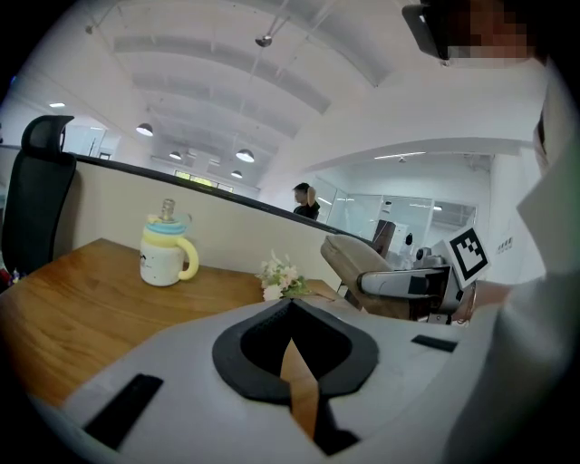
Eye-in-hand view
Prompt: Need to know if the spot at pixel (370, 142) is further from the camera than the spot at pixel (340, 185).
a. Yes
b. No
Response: b

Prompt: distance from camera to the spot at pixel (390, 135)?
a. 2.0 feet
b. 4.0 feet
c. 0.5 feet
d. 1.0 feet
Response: b

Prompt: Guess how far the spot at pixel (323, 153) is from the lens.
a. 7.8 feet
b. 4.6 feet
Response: a

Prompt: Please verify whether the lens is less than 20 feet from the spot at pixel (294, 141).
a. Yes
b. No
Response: a

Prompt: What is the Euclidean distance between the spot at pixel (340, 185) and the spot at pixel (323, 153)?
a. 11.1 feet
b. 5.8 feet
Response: b

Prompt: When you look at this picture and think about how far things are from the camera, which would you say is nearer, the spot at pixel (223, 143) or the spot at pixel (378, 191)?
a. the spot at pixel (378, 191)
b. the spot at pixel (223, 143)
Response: a

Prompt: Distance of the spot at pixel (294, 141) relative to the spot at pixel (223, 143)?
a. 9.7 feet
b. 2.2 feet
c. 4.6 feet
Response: a

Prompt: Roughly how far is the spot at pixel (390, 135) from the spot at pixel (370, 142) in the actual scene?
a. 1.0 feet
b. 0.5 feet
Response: a

